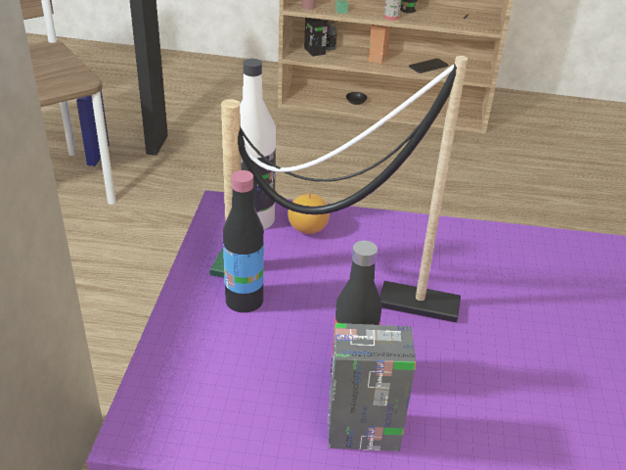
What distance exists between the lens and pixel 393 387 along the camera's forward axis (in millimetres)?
891

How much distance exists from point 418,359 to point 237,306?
0.935 ft

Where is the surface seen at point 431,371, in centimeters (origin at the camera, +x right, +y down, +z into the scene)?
(17.1, 19.6, 107.7)

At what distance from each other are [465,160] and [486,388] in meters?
2.042

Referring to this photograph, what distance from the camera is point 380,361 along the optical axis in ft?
2.837

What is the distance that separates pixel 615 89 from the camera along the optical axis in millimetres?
3440

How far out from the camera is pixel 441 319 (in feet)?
3.808

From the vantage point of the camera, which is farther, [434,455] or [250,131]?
[250,131]

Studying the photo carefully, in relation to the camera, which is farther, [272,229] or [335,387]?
[272,229]

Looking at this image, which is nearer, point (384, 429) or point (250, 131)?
point (384, 429)

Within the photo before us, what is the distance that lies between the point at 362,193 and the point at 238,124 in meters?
0.203

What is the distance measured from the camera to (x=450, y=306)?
1.166m

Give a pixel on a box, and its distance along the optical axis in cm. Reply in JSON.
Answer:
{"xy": [370, 386], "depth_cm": 89.0}

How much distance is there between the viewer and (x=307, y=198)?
4.243 feet

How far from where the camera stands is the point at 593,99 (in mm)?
3478

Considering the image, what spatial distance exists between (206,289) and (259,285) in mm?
105

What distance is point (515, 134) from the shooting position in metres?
3.182

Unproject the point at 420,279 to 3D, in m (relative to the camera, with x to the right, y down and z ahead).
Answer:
(0.164, 0.068, 1.152)
